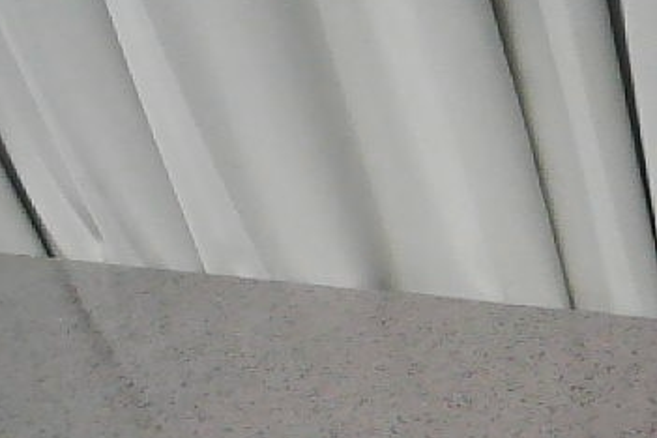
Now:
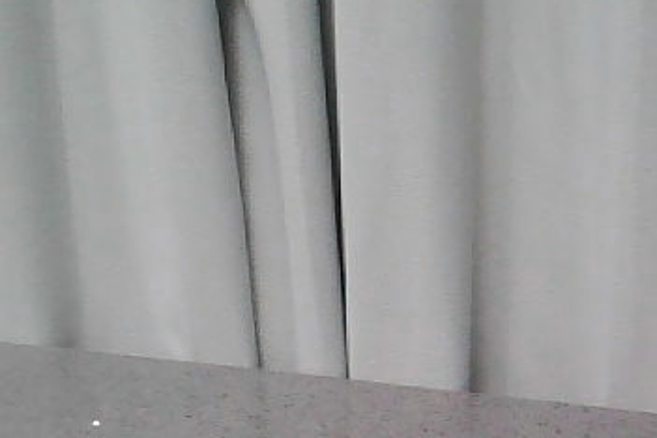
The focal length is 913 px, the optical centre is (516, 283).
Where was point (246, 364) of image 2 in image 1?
[560, 304]
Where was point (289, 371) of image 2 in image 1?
[607, 312]
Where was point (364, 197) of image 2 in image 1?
out of view
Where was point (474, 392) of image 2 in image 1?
out of view
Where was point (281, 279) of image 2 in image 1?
[583, 215]
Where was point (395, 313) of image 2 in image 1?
out of view
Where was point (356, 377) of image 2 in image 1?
out of view
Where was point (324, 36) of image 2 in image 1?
out of view
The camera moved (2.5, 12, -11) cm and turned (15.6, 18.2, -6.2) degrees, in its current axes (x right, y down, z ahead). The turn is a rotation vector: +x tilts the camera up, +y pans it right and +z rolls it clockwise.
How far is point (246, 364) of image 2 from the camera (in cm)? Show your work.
Same point in image 1: (560, 304)
Lens distortion: small
With the camera's turn undone = (560, 304) rotated by (-15.6, -18.2, 6.2) degrees = (240, 557)
Parallax in y = 557 - 364 = 193 px
Pixels from centre = 557 - 283 = 274 px
Depth = (focal length * move down - pixels from centre * move ahead) / parallax = (913 * 12 - 274 * (-11)) / 193 = (10956 - (-3014)) / 193 = 13970 / 193 = 72.4 cm
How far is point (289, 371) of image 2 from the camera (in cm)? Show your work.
Same point in image 1: (607, 312)
Lens distortion: small
With the camera's turn undone = (607, 312) rotated by (-15.6, -18.2, 6.2) degrees = (291, 568)
Parallax in y = 568 - 371 = 197 px
Pixels from centre = 568 - 283 = 285 px
Depth = (focal length * move down - pixels from centre * move ahead) / parallax = (913 * 12 - 285 * (-11)) / 197 = (10956 - (-3135)) / 197 = 14091 / 197 = 71.5 cm
